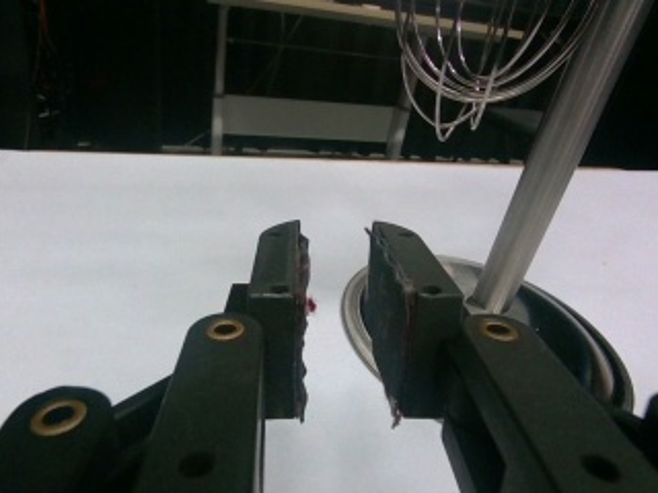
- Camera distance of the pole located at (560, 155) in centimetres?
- 19.4 cm.
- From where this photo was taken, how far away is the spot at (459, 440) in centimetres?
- 7.4 cm.
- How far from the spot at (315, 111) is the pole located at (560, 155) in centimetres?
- 155.7 cm.
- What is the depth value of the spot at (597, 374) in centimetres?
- 23.1 cm.
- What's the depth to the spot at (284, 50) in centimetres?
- 166.7 cm.
